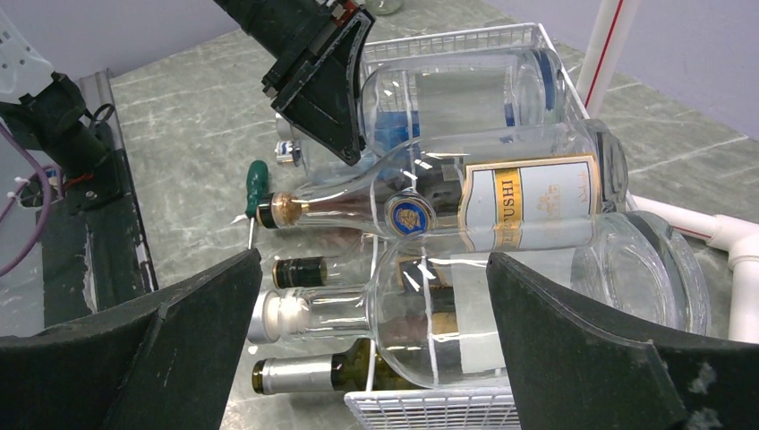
required lateral move for the wine bottle near column 523, row 174	Right.
remaining stroke from fingertips to the wine bottle near column 523, row 174	9 centimetres.
